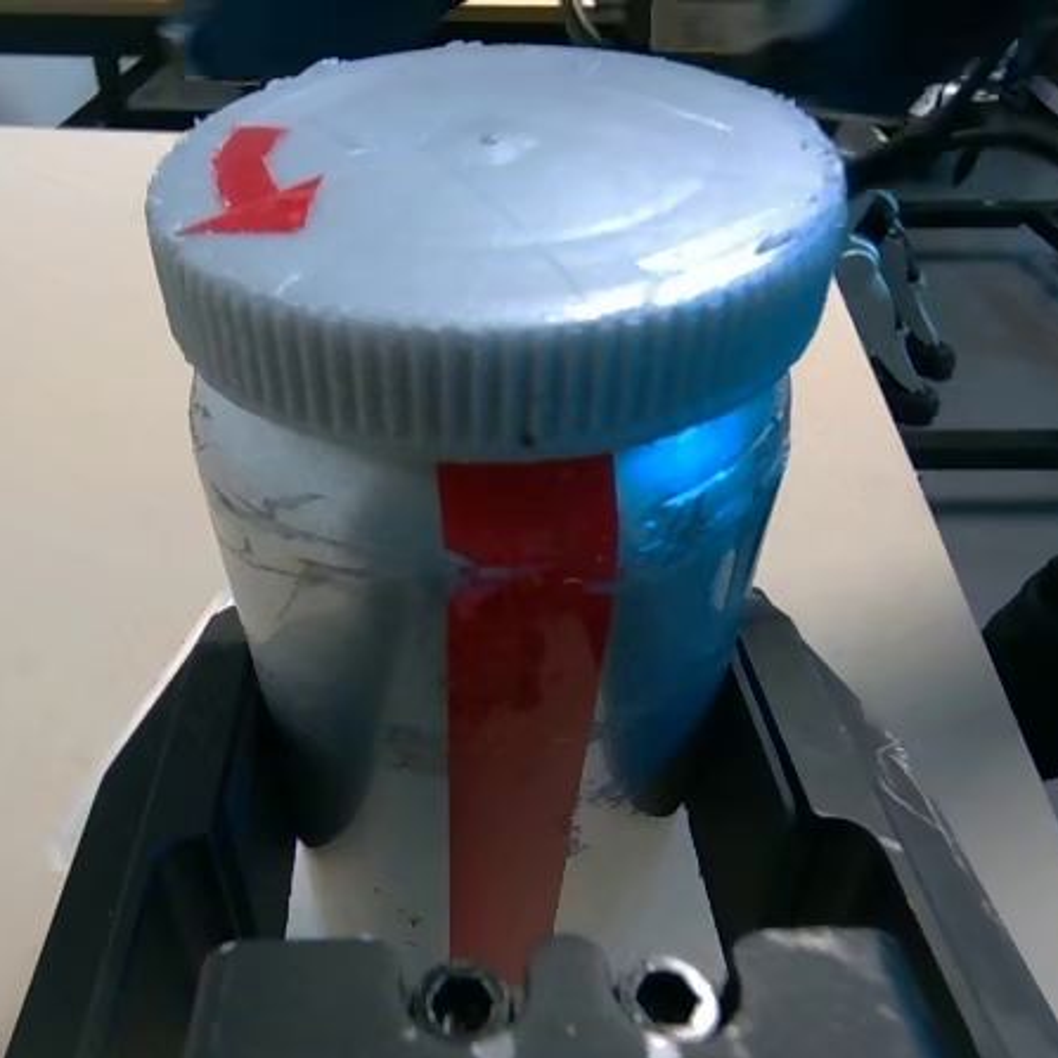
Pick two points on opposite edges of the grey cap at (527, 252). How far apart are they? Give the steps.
True span ≈ 4.8 cm
Opposite edges: (155, 252), (836, 252)
Span in the image = 836 - 155 = 681 px
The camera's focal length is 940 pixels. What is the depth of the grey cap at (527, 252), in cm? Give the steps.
Depth = focal length × true span / span in the image = 940 × 4.8 / 681 = 6.6 cm
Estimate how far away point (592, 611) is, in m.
0.073
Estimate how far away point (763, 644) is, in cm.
9.7
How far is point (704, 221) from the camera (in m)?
0.063
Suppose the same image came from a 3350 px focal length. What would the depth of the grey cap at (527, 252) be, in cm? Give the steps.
Depth = focal length × true span / span in the image = 3350 × 4.8 / 681 = 23.6 cm
